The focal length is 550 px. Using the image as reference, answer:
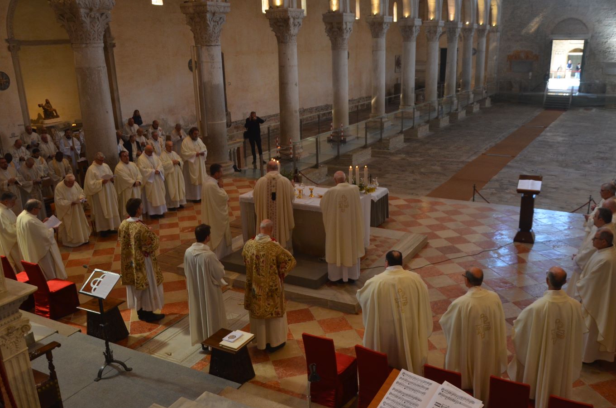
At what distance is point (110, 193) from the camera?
10.8 metres

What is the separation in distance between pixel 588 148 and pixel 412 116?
7.08 m

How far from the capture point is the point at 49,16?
58.9 feet

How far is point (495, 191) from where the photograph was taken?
14.8 meters

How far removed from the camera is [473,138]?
23.2 m

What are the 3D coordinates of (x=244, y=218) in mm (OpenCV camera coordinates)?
(-1079, 239, 9286)

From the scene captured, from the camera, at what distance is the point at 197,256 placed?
251 inches

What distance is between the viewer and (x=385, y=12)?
21.1 m

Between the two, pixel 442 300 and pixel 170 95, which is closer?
pixel 442 300

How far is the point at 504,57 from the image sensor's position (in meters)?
38.0

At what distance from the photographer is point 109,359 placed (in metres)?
6.11

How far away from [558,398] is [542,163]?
15.5 m

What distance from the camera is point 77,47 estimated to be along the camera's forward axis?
11038 millimetres

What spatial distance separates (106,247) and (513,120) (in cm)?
2369

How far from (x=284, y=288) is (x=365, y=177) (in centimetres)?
346

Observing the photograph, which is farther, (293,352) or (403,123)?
(403,123)

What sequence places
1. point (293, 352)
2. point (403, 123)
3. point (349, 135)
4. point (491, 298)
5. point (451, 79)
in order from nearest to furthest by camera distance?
point (491, 298) < point (293, 352) < point (349, 135) < point (403, 123) < point (451, 79)

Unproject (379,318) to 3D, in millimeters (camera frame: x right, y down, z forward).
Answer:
(725, 1162, 5547)

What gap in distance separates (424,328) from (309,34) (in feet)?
78.7

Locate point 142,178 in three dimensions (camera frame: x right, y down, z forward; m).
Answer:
(-3.42, -0.52, 11.41)

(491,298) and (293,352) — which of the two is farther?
(293,352)

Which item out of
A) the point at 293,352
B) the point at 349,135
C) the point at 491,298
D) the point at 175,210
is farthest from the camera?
the point at 349,135

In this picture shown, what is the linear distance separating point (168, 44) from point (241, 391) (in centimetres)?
1612
